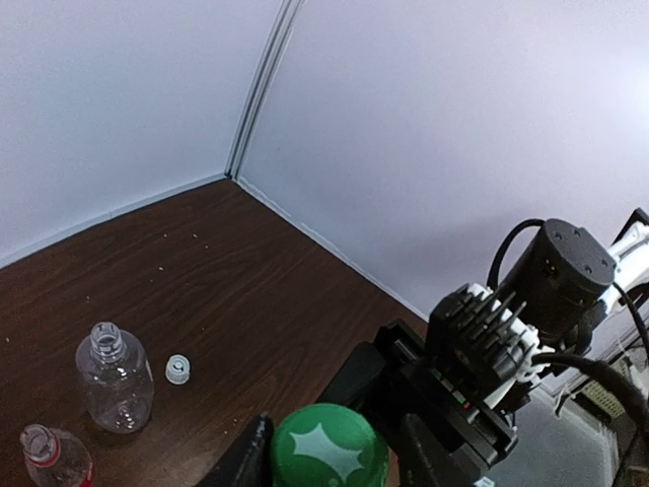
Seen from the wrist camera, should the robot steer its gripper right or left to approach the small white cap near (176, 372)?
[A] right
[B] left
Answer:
[B] left
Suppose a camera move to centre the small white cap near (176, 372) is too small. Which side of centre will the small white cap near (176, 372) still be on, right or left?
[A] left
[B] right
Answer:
[A] left
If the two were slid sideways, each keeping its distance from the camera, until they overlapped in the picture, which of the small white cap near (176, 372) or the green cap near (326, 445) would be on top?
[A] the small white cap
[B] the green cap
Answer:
[B] the green cap
